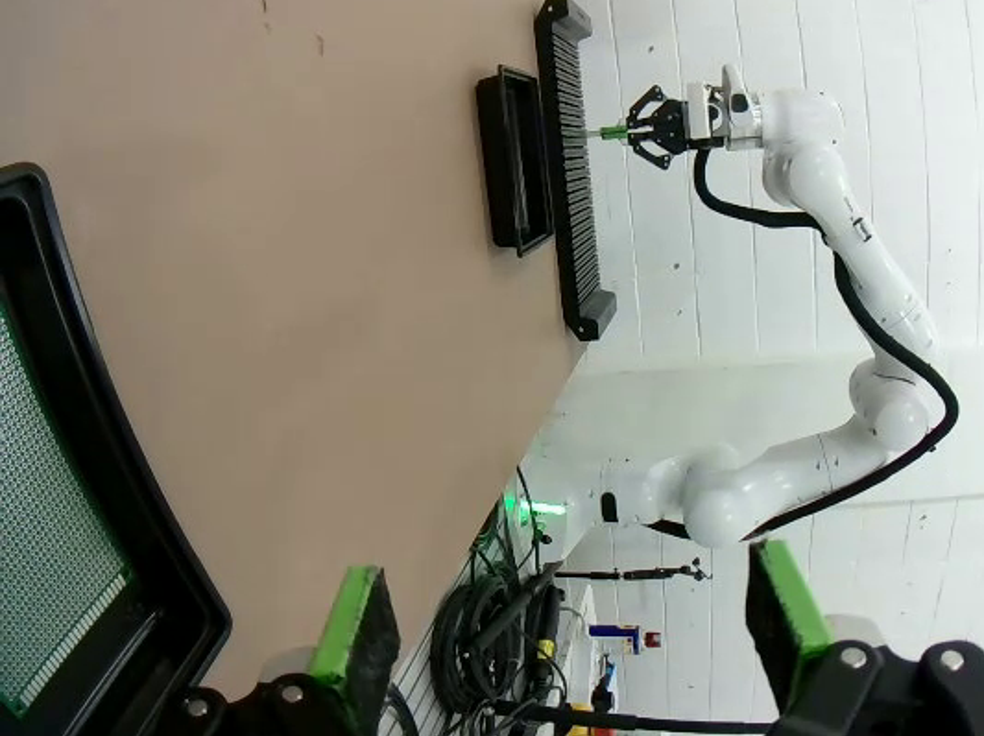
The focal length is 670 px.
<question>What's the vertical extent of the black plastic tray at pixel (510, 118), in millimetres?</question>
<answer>34</answer>
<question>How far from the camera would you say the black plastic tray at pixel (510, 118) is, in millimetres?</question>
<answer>607</answer>
